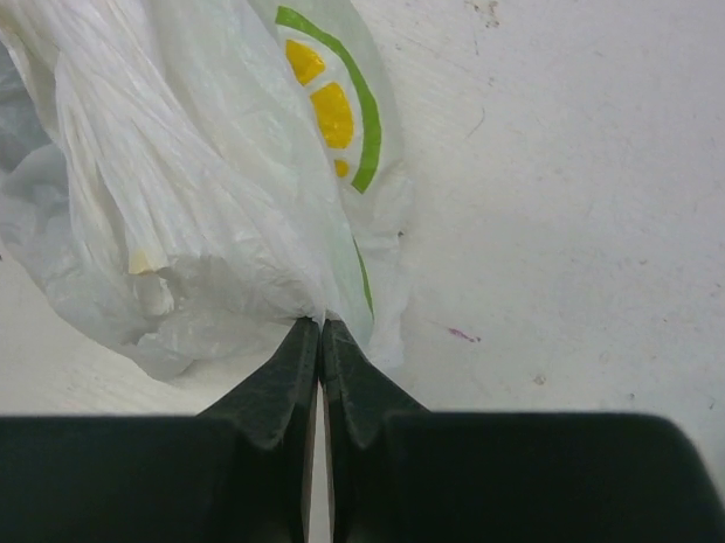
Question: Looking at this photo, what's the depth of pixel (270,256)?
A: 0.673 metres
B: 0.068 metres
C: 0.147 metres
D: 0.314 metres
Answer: C

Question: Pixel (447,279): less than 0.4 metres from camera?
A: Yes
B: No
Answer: A

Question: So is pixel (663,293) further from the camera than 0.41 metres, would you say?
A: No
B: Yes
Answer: A

